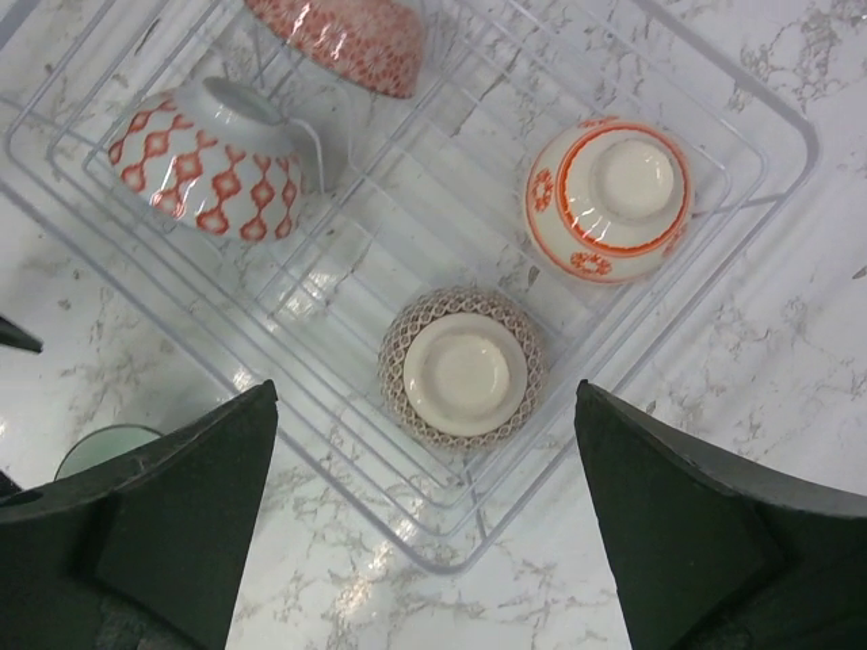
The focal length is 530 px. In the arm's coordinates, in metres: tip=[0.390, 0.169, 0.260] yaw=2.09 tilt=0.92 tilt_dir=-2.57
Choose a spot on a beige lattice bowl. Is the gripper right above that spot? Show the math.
Beige lattice bowl: pixel (462, 369)
Where the gripper would land: (447, 375)
Error right in the picture ≈ 0.009 m
Error up in the picture ≈ 0.003 m
Picture right, in the arm's axes = (cos(yaw), sin(yaw)) = (cos(2.09), sin(2.09)) = (-0.496, 0.868)
Picture up, in the arm's axes = (-sin(yaw), cos(yaw)) = (-0.868, -0.496)
Move = error right * picture right + error up * picture up = 0.009 * (-0.496, 0.868) + 0.003 * (-0.868, -0.496) = (-0.007, 0.006) m
New position = tip + move = (0.390, 0.169) + (-0.007, 0.006) = (0.383, 0.175) m
Length of the move = sqrt((-0.007)^2 + 0.006^2) = 0.009 m
Lined up (within 0.02 m)? 0.009 < 0.02, so yes
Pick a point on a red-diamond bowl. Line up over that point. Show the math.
Red-diamond bowl: pixel (210, 169)
Where the gripper would land: (447, 375)
Error right in the picture ≈ -0.124 m
Error up in the picture ≈ 0.112 m
Picture right, in the arm's axes = (cos(yaw), sin(yaw)) = (cos(2.09), sin(2.09)) = (-0.496, 0.868)
Picture up, in the arm's axes = (-sin(yaw), cos(yaw)) = (-0.868, -0.496)
Move = error right * picture right + error up * picture up = -0.124 * (-0.496, 0.868) + 0.112 * (-0.868, -0.496) = (-0.036, -0.163) m
New position = tip + move = (0.390, 0.169) + (-0.036, -0.163) = (0.354, 0.006) m
Length of the move = sqrt((-0.036)^2 + (-0.163)^2) = 0.167 m
Lined up already (within 0.02 m)? 0.167 >= 0.02, so no
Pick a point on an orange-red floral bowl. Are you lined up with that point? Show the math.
Orange-red floral bowl: pixel (608, 198)
Where the gripper would land: (447, 375)
Error right in the picture ≈ 0.095 m
Error up in the picture ≈ 0.101 m
Picture right, in the arm's axes = (cos(yaw), sin(yaw)) = (cos(2.09), sin(2.09)) = (-0.496, 0.868)
Picture up, in the arm's axes = (-sin(yaw), cos(yaw)) = (-0.868, -0.496)
Move = error right * picture right + error up * picture up = 0.095 * (-0.496, 0.868) + 0.101 * (-0.868, -0.496) = (-0.135, 0.032) m
New position = tip + move = (0.390, 0.169) + (-0.135, 0.032) = (0.255, 0.201) m
Length of the move = sqrt((-0.135)^2 + 0.032^2) = 0.139 m
Lined up (within 0.02 m)? 0.139 >= 0.02, so no
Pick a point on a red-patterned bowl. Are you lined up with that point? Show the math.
Red-patterned bowl: pixel (346, 34)
Where the gripper would land: (447, 375)
Error right in the picture ≈ -0.051 m
Error up in the picture ≈ 0.185 m
Picture right, in the arm's axes = (cos(yaw), sin(yaw)) = (cos(2.09), sin(2.09)) = (-0.496, 0.868)
Picture up, in the arm's axes = (-sin(yaw), cos(yaw)) = (-0.868, -0.496)
Move = error right * picture right + error up * picture up = -0.051 * (-0.496, 0.868) + 0.185 * (-0.868, -0.496) = (-0.135, -0.136) m
New position = tip + move = (0.390, 0.169) + (-0.135, -0.136) = (0.255, 0.033) m
Length of the move = sqrt((-0.135)^2 + (-0.136)^2) = 0.192 m
Lined up (within 0.02 m)? 0.192 >= 0.02, so no
